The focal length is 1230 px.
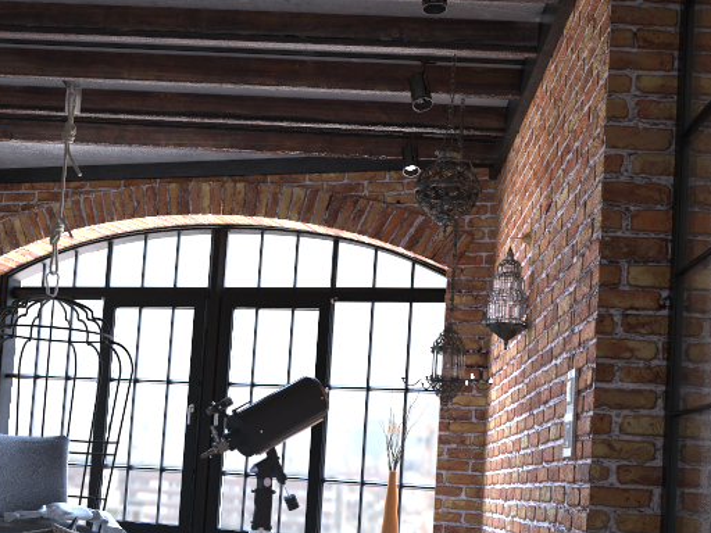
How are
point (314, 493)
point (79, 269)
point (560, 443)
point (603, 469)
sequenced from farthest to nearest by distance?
point (79, 269)
point (314, 493)
point (560, 443)
point (603, 469)

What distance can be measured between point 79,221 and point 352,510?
3806cm

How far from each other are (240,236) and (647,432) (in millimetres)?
42983

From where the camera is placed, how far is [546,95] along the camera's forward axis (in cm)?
478

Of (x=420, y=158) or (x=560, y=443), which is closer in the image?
(x=560, y=443)

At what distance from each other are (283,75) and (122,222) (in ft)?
7.23

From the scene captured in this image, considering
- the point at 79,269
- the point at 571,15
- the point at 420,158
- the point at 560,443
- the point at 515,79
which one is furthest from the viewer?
the point at 79,269

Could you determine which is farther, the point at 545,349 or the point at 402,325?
the point at 402,325

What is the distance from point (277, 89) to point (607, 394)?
2.47 meters

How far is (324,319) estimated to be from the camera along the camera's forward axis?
6901mm

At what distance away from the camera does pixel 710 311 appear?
3.02 meters

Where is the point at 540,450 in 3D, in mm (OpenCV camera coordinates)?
(634, 631, 4226)

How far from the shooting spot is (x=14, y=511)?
5.30m

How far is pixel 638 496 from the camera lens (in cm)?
329

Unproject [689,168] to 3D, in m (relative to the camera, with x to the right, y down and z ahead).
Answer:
(0.87, -0.25, 3.34)

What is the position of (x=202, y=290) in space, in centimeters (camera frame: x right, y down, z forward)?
(-90, 14, 718)

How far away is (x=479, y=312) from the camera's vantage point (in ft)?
20.9

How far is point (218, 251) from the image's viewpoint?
7.17 meters

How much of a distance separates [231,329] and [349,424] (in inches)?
1495

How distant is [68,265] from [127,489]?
1536 inches

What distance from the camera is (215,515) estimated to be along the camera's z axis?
6.88m

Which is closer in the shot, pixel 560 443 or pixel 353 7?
pixel 560 443

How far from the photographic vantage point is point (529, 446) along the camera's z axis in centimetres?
455
